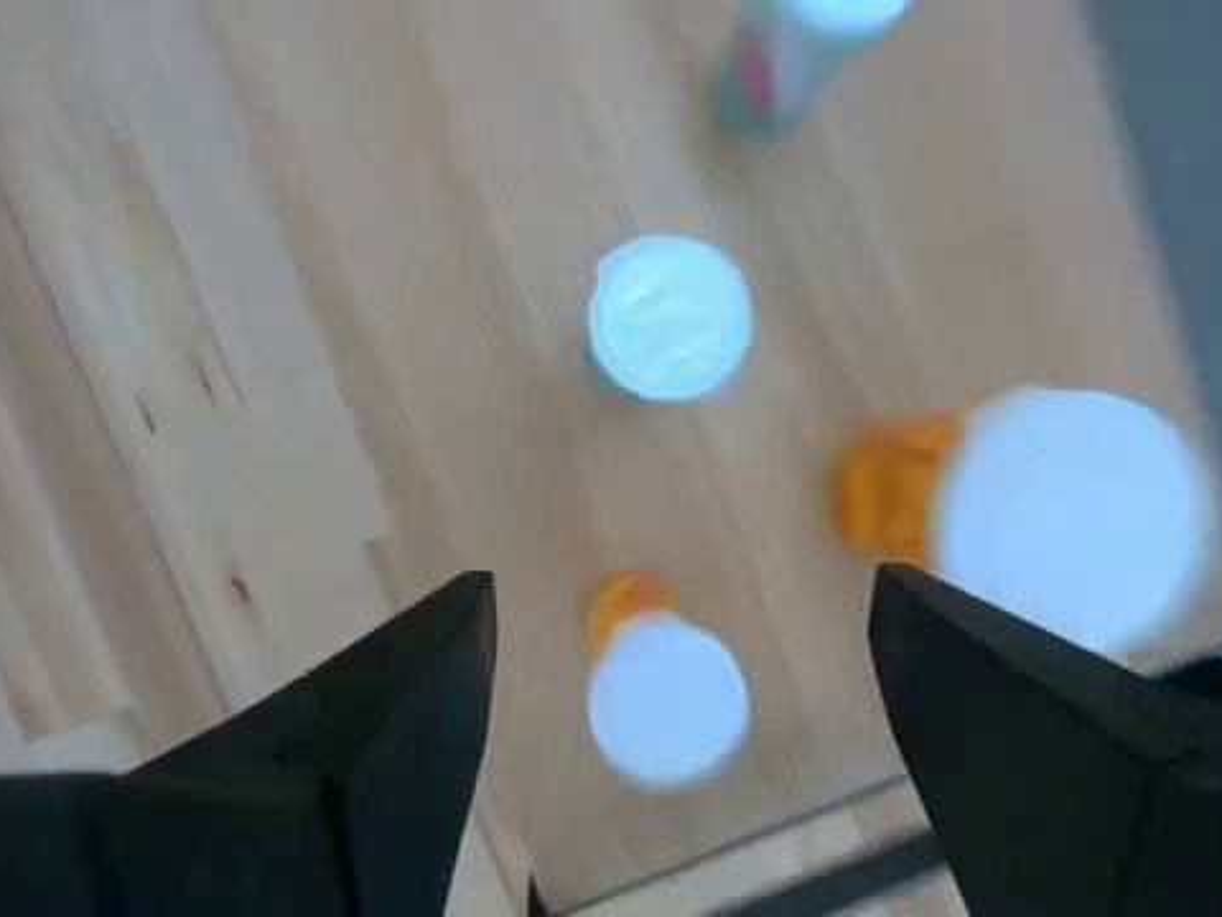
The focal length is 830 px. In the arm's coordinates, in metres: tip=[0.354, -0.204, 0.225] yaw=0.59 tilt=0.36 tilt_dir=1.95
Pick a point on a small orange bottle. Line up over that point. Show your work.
Small orange bottle: at (663, 689)
Where the gripper would land: (628, 539)
Error right in the image ~ -0.001 m
Error up in the image ~ -0.019 m
Image right, in the arm's axes = (cos(yaw), sin(yaw)) = (cos(0.59), sin(0.59)) = (0.831, 0.556)
Image up, in the arm's axes = (-sin(yaw), cos(yaw)) = (-0.556, 0.831)
Move = error right * image right + error up * image up = -0.001 * (0.831, 0.556) + (-0.019) * (-0.556, 0.831) = (0.010, -0.016) m
Goal = tip + move = (0.354, -0.204) + (0.010, -0.016) = (0.364, -0.220) m
Length of the move = sqrt(0.010**2 + (-0.016)**2) = 0.019 m
Lined up already (within 0.02 m)? 0.019 < 0.02, so yes
